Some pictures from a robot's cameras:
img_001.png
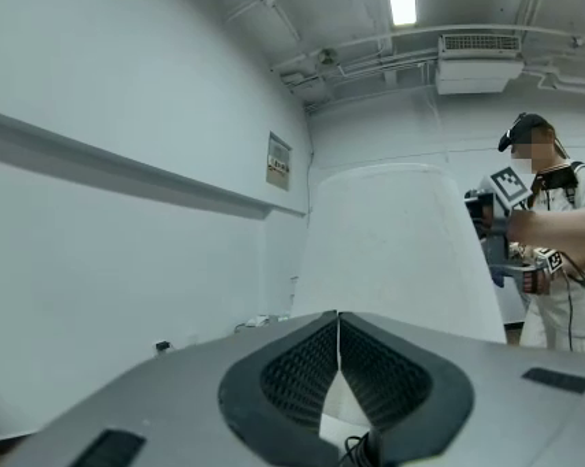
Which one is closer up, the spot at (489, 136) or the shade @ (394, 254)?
The shade @ (394, 254) is nearer the lens.
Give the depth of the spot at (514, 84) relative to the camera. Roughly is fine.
The spot at (514, 84) sits about 4 feet away.
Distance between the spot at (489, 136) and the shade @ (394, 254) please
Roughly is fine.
Close to 9 feet.
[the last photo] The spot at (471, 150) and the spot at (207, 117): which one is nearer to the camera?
I'd say the spot at (207, 117).
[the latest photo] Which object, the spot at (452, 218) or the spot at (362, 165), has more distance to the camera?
The spot at (362, 165) is more distant.
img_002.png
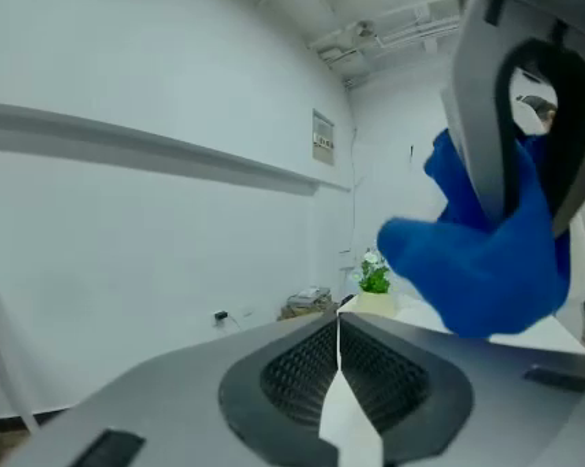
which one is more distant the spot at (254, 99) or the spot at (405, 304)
The farther one is the spot at (254, 99).
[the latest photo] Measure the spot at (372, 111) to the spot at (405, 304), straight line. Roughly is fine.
Estimated: 9 feet.
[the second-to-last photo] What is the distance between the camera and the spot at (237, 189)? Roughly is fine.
I'd estimate 6 feet.
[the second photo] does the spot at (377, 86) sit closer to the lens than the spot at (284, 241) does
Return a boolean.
False
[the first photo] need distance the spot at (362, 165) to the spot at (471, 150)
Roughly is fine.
The distance is about 4 feet.
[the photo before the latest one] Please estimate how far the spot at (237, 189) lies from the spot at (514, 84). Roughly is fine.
Just about 12 feet.
